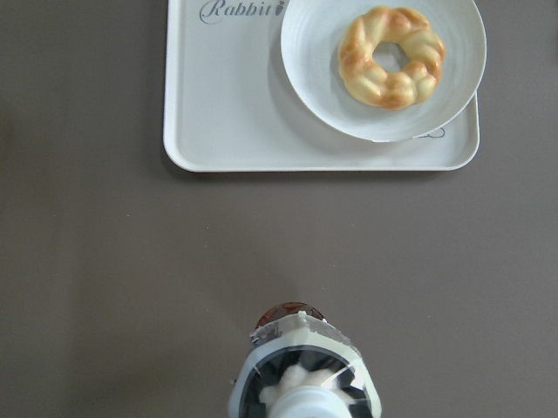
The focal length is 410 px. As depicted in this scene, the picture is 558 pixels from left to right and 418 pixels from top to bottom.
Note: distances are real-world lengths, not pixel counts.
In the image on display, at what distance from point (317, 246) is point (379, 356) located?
11.9 cm

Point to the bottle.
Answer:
(301, 375)

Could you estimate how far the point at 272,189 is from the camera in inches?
15.75

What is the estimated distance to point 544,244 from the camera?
40.0 cm

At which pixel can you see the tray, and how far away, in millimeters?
(227, 104), 408 millimeters

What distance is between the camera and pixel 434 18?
41.7 centimetres

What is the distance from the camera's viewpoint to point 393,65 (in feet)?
1.348

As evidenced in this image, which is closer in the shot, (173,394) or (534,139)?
(173,394)

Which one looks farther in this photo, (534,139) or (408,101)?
(534,139)

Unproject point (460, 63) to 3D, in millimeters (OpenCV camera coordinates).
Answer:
(183, -150, 409)

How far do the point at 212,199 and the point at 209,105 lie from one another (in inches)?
3.75

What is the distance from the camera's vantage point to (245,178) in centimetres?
40.1

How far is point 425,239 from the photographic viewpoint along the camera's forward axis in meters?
0.398

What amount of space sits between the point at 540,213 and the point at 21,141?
1.707 feet

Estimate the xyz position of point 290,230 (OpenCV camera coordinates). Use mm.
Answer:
(11, 19, 396)

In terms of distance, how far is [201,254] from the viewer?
391 millimetres

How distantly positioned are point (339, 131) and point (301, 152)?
0.142 feet

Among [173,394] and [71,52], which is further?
[71,52]

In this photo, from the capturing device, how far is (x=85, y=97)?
0.406 meters
